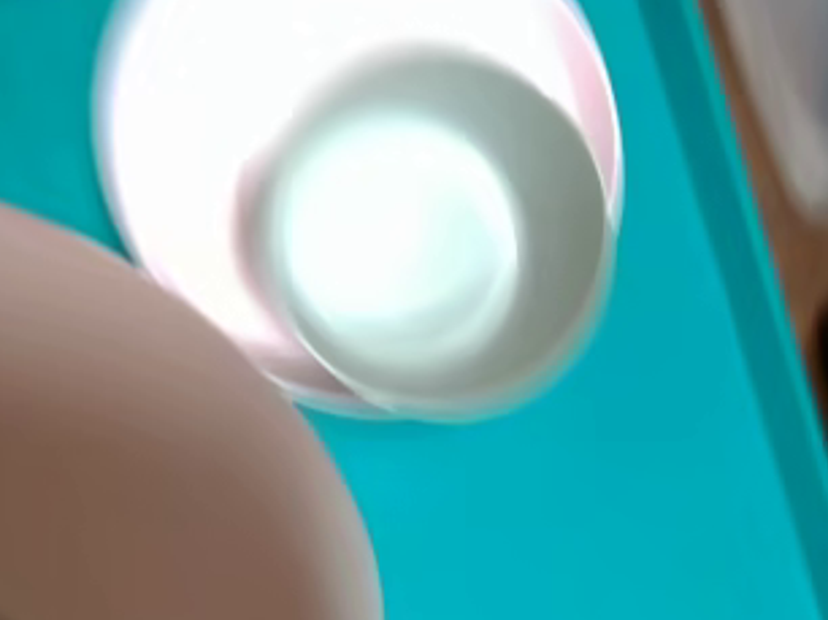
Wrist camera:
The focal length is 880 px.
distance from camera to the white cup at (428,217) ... 32.9 cm
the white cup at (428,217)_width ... 13.1 cm
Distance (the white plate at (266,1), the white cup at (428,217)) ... 9.5 cm
